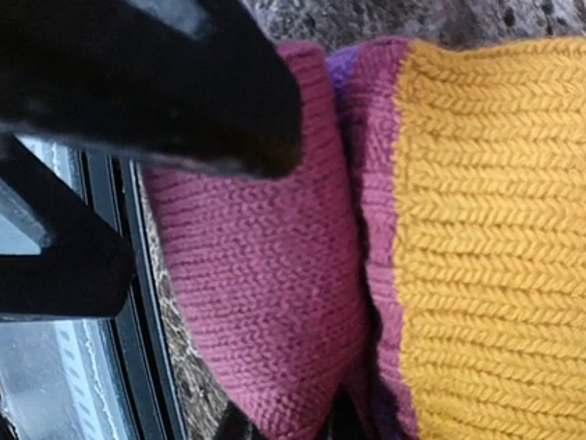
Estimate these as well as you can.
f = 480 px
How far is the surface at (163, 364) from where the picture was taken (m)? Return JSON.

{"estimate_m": 0.159}

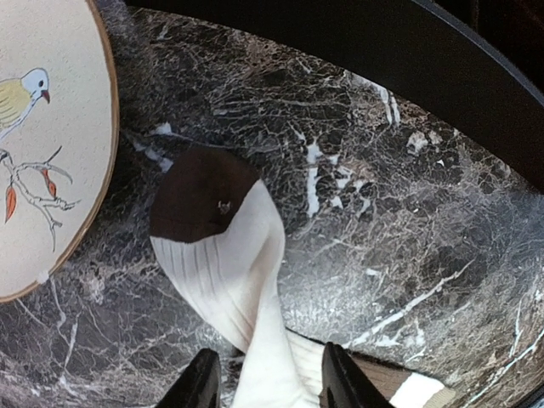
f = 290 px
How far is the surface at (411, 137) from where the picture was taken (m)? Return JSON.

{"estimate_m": 0.156}

